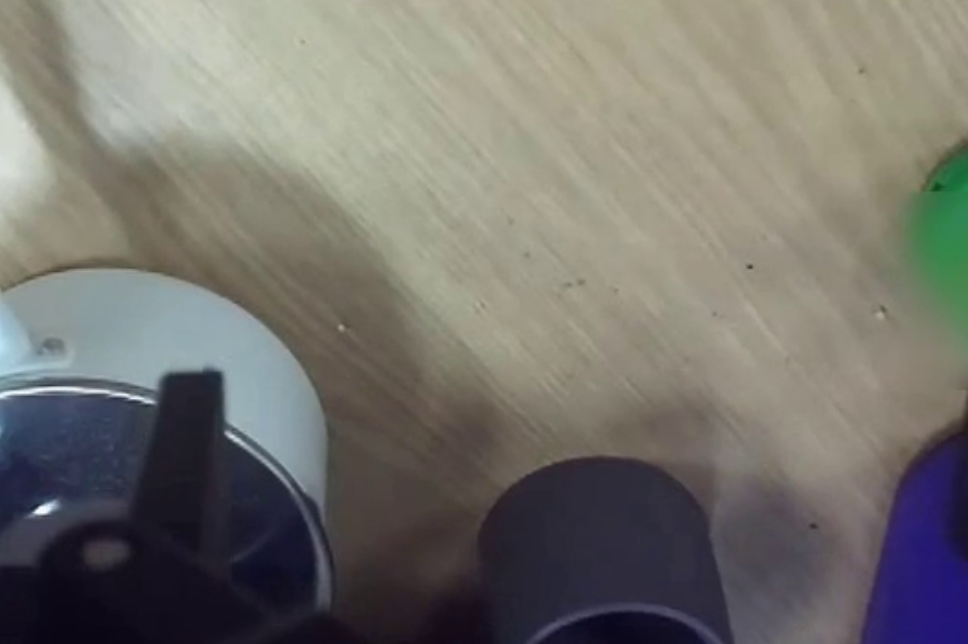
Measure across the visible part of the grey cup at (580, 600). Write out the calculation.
Real span ~ 8.9 cm
Edges: (486, 620), (719, 573)
Span in the image = sqrt((719 - 486)**2 + (620 - 573)**2) = 238 px
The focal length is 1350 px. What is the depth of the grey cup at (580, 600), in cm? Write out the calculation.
Depth = focal length * real span / span in the image = 1350 * 8.9 / 238 = 50.5 cm
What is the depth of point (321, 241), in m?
0.50
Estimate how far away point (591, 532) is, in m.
0.50
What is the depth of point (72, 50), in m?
0.47
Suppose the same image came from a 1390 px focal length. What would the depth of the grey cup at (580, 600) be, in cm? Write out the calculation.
Depth = focal length * real span / span in the image = 1390 * 8.9 / 238 = 52.0 cm
